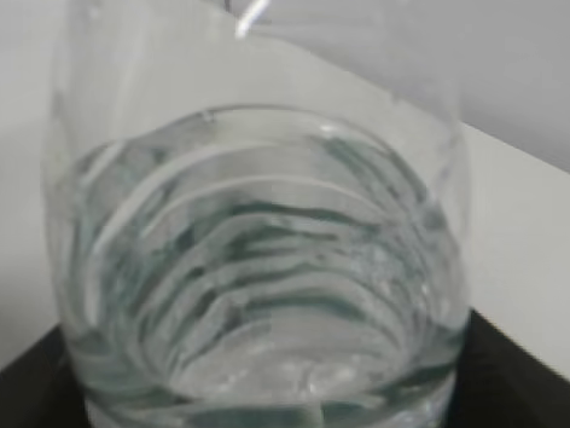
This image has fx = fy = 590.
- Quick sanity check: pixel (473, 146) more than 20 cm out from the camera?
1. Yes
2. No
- 1.
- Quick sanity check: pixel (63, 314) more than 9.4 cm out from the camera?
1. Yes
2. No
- 1.
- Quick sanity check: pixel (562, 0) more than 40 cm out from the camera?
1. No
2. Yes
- 1.
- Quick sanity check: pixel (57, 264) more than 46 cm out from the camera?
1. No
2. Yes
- 1.
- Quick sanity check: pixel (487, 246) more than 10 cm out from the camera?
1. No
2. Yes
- 2.
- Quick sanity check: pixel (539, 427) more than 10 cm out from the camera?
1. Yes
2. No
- 2.
